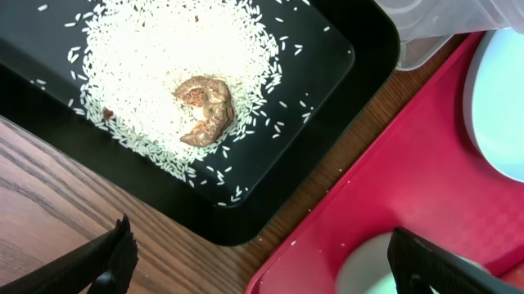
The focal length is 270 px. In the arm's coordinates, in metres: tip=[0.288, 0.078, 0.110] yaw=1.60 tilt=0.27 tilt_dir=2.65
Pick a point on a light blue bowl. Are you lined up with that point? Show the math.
Light blue bowl: at (494, 88)
Going straight down, the gripper lands at: (240, 157)
Offset right in the picture ≈ 0.220 m
Offset up in the picture ≈ 0.056 m
Picture right, in the arm's axes = (cos(yaw), sin(yaw)) = (cos(1.60), sin(1.60)) = (-0.029, 1.000)
Picture up, in the arm's axes = (-sin(yaw), cos(yaw)) = (-1.000, -0.029)
Move = offset right · picture right + offset up · picture up = 0.220 · (-0.029, 1.000) + 0.056 · (-1.000, -0.029) = (-0.062, 0.218) m
New position = tip + move = (0.288, 0.078) + (-0.062, 0.218) = (0.226, 0.296) m
Distance to move = √((-0.062)² + 0.218²) = 0.227 m
Lined up (within 0.02 m)? 0.227 ≥ 0.02, so no
